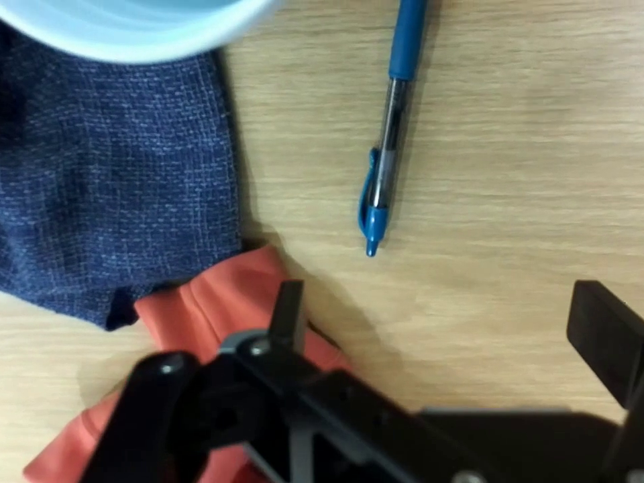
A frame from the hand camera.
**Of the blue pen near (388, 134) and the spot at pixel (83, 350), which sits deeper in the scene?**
spot at pixel (83, 350)

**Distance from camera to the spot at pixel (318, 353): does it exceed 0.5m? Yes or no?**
No.

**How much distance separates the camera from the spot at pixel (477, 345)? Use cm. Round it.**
27

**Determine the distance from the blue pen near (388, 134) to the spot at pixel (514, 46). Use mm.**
62

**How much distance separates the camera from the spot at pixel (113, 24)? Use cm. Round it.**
12

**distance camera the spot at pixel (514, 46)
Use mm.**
201

